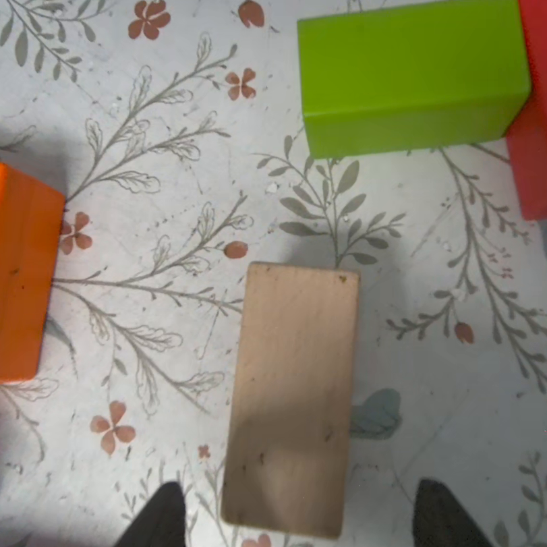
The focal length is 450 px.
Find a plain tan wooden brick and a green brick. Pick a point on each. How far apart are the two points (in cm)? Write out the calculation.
Plain tan wooden brick: pixel (292, 394), depth: about 11.1 cm
Green brick: pixel (412, 73), depth: about 12.2 cm
Gap across the image: about 8.3 cm
Depth gap = 12.2 - 11.1 = 1.1 cm
Distance = sqrt(gap across the image^2 + depth gap^2) = sqrt(8.3^2 + 1.1^2) = 8.4 cm
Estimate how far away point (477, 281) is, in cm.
13.8
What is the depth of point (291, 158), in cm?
15.2
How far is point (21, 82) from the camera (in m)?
0.170
